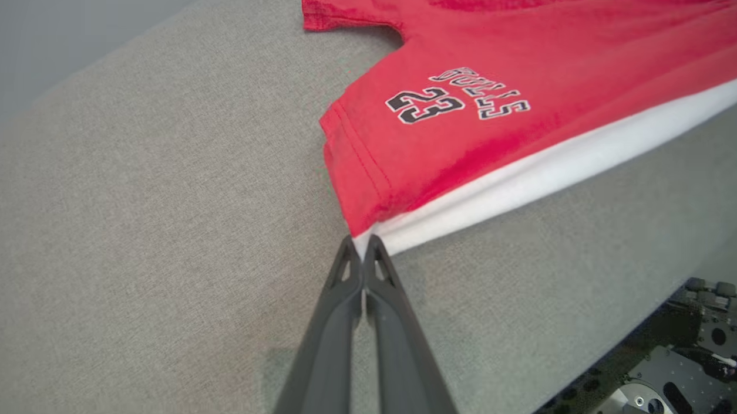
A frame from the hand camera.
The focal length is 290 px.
Prompt: Along the viewing direction, how far away is the spot at pixel (252, 349)?
Response: 7.7 inches

Prompt: please estimate depth for the spot at pixel (127, 133)
Response: 9.9 inches

Prompt: Depth reading at the spot at pixel (528, 26)?
Response: 8.7 inches

